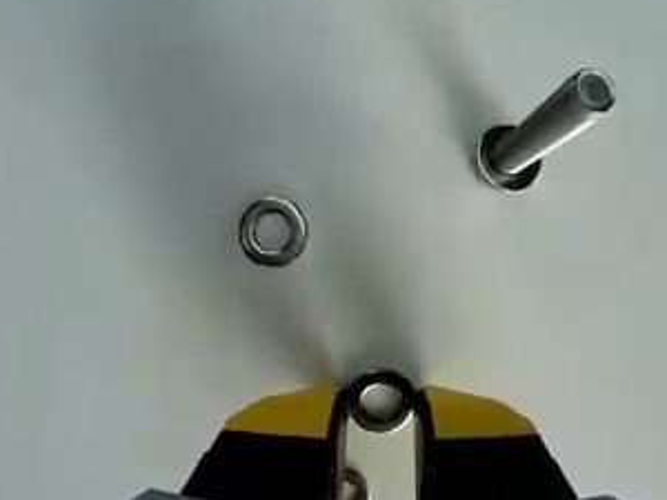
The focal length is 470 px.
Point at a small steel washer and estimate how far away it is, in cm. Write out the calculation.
Pixel: (270, 205)
Endpoints: (273, 196), (273, 265)
Apparent size = 265 - 196 = 69 px
Physical size ~ 2.0 cm
Distance = focal length * physical size / apparent size = 470 * 2.0 / 69 = 13.6 cm
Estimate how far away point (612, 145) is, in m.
0.137
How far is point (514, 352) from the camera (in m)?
0.127
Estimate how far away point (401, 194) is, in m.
0.135
